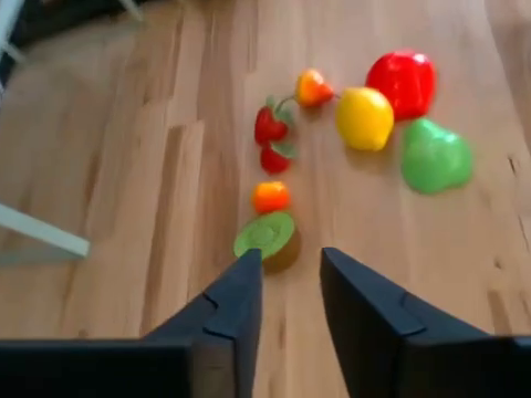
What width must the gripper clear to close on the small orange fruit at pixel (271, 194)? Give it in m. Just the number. 0.028
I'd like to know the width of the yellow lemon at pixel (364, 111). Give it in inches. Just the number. 1.7
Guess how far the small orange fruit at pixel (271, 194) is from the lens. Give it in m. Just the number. 0.282
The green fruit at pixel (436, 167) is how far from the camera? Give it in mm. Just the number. 254
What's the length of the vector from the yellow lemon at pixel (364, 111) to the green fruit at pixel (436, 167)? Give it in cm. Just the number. 6.6
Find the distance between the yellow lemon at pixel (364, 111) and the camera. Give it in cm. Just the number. 26.9
